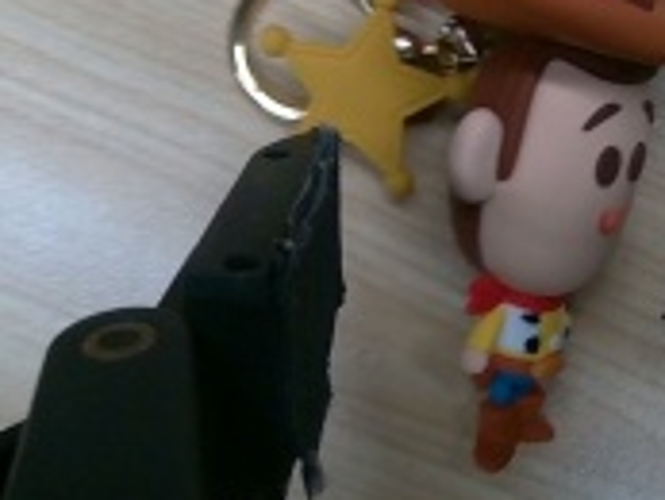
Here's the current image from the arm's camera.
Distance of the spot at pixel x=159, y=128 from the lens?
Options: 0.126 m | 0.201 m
0.126 m

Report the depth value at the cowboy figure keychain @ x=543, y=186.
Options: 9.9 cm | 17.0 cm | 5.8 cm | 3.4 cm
9.9 cm

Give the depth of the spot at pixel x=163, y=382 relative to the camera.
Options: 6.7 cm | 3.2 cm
6.7 cm

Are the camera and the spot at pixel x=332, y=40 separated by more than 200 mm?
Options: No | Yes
No

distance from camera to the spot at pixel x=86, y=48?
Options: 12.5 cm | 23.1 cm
12.5 cm

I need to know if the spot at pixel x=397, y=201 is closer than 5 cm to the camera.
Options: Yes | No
No

